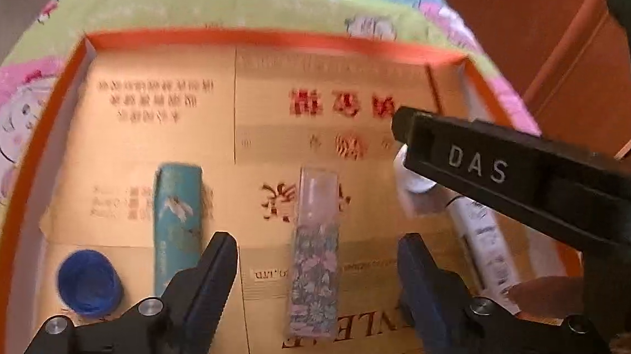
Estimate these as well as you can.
What width must the gripper clear to close on the floral spray bottle (mm)? Answer: 21
Give me the direct distance from the teal tube at x=177, y=215 to the blue cap at x=90, y=284. (in mm) Answer: 53
I need to know which of the orange-rimmed tray and the blue cap is farther from the camera. Answer: orange-rimmed tray
